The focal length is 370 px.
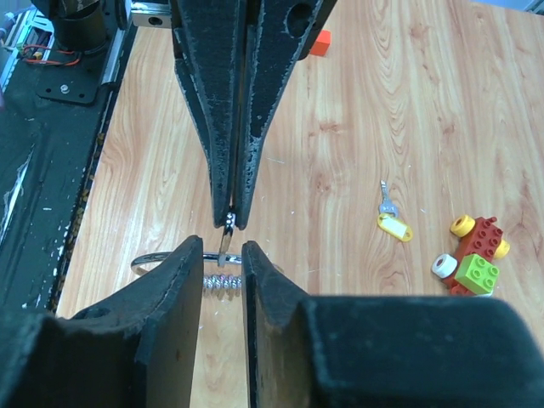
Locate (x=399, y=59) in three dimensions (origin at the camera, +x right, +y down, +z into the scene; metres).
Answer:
(0.195, -0.225, 0.583)

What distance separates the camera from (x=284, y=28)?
0.106 metres

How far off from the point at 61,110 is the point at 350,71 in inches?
15.83

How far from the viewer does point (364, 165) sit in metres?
0.493

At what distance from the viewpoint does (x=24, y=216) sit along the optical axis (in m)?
0.367

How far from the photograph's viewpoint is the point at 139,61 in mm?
474

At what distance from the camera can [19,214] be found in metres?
0.367

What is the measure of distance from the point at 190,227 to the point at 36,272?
166 millimetres

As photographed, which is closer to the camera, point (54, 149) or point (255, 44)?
point (255, 44)

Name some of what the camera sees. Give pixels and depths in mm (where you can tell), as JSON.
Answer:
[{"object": "ring", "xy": [155, 259]}, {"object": "pale yellow tag", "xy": [393, 223], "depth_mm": 467}]

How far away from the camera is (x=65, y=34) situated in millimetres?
414

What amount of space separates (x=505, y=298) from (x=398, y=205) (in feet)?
0.547

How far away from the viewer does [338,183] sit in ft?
1.558

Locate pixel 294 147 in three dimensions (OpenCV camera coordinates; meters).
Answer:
(0.028, -0.073, 0.479)

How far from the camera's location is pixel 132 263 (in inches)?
14.83

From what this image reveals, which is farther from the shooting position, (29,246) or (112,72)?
(112,72)

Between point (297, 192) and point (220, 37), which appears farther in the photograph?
point (297, 192)

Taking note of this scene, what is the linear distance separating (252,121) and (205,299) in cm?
30.0
